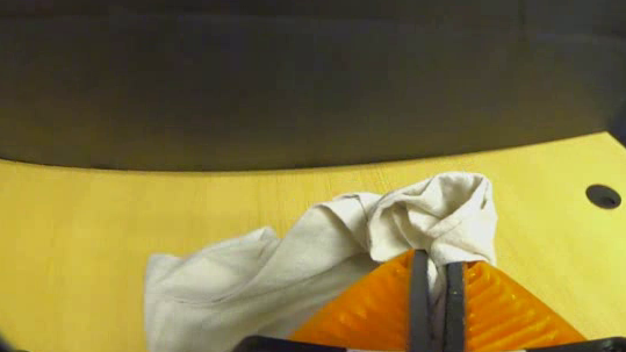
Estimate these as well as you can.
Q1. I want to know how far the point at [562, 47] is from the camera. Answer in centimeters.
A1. Around 28.2 centimeters.

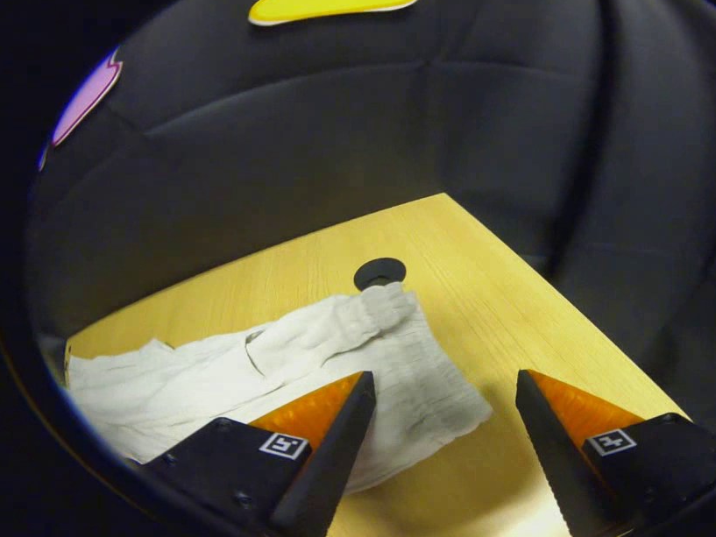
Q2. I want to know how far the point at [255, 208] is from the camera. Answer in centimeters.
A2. Around 30.3 centimeters.

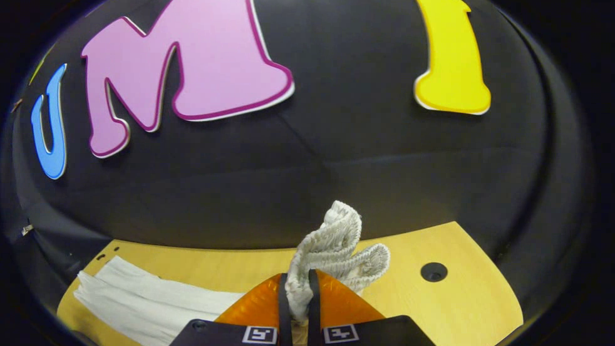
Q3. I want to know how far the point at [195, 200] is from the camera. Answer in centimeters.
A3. Around 32.7 centimeters.

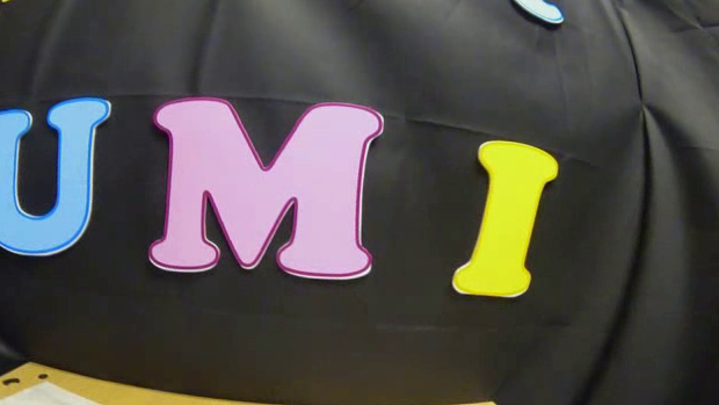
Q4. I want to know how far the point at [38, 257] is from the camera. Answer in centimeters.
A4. Around 47.3 centimeters.

